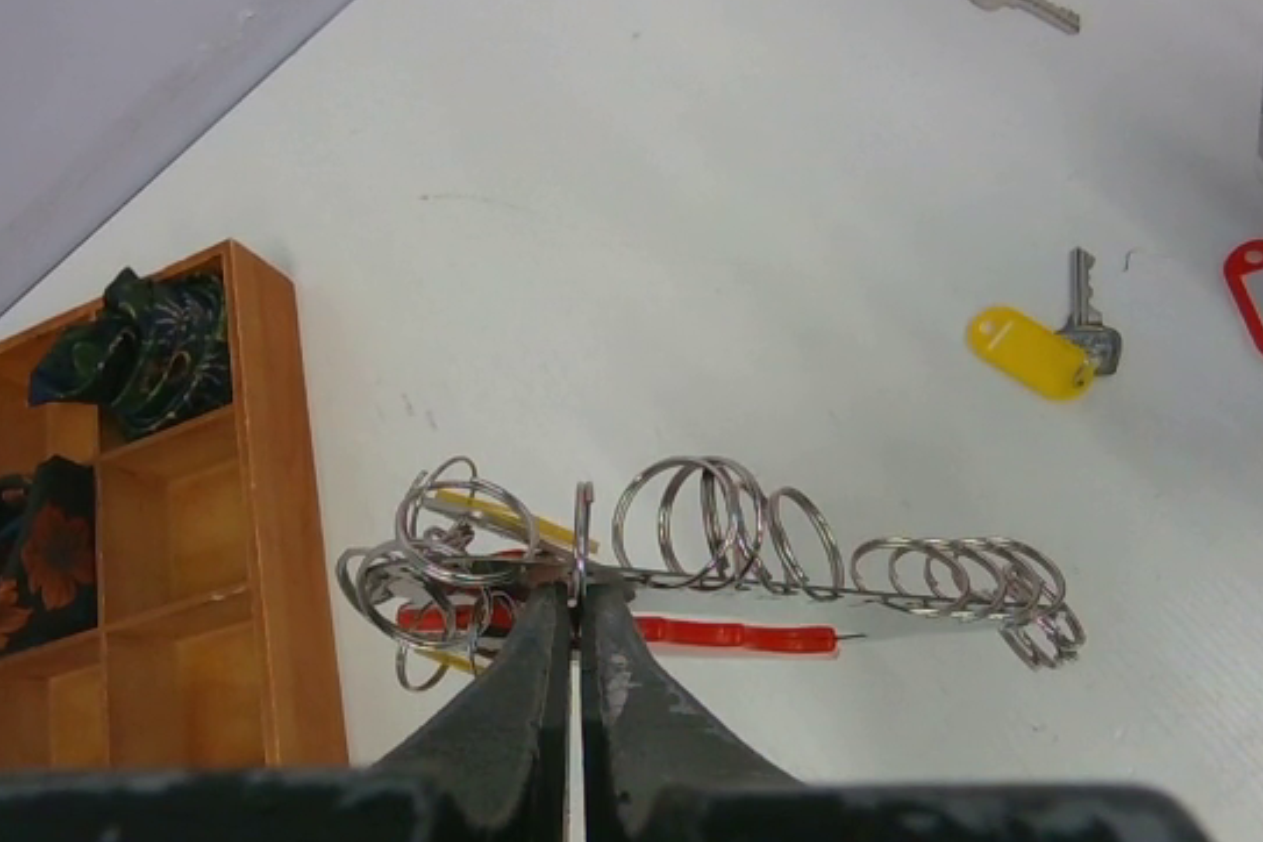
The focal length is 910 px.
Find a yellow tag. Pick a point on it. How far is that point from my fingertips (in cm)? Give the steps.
Where the fingertips would meet: at (576, 599), depth ≈ 14.9 cm
Yellow tag: at (1019, 345), depth ≈ 34.2 cm
Ahead = object depth - fingertip depth = 34.2 - 14.9 = 19.3 cm
Right of the fingertips ≈ 16.5 cm
Down from the fingertips ≈ -7.1 cm
Straight-line distance = √(ahead² + right² + down²) = √(19.3² + 16.5² + (-7.1)²) = 26.4 cm
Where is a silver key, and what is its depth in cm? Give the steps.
Position in the image: (1085, 326)
Opposite edges: (1069, 275), (1103, 375)
Apparent span = √((1103 - 1069)² + (375 - 275)²) = 106 px
Physical span ≈ 4.1 cm
Distance = focal length × physical span / apparent span = 910 × 4.1 / 106 = 35.2 cm
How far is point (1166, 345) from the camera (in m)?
0.328
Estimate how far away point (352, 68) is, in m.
0.501
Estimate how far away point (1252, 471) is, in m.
0.309
